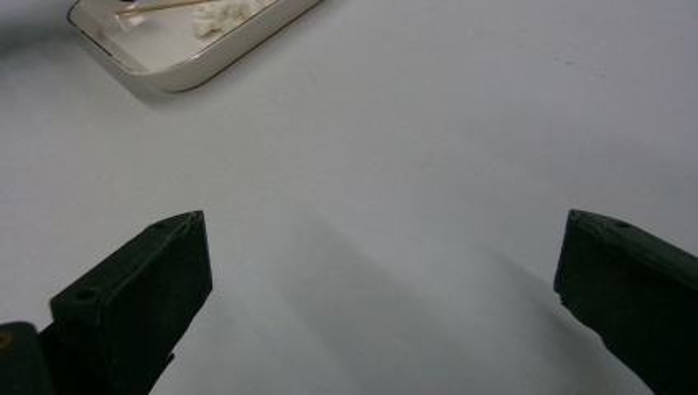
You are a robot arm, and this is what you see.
From where the camera stands, is the surface at (x=249, y=218) or the white square tray seen at (x=247, y=43) closer? Answer in a sentence.
=> The surface at (x=249, y=218) is the nearer one.
Which object lies further away from the lens, the surface at (x=173, y=244) or the surface at (x=260, y=264)? Answer in a sentence.
=> I think the surface at (x=260, y=264).
how far away is the surface at (x=451, y=25) from the white square tray seen at (x=247, y=43)
[cm] Tell me briefly.
=> ~11.2 cm
What's the distance from my viewpoint to the surface at (x=451, y=25) in cm? Answer in a sentence.
=> The camera is 18.7 cm from the surface at (x=451, y=25).
From the camera, how far is the surface at (x=484, y=106) in cm? Tell me briefly.
=> About 15.2 cm from the camera.
Based on this photo, what's the distance between the surface at (x=260, y=264) and the surface at (x=249, y=218) in cm? Tell me briefly.
=> Around 2.2 cm, point to point.
what is distance between the surface at (x=349, y=196) and the surface at (x=613, y=226)
[cm] Answer in a sentence.
=> I'd say 8.5 cm.
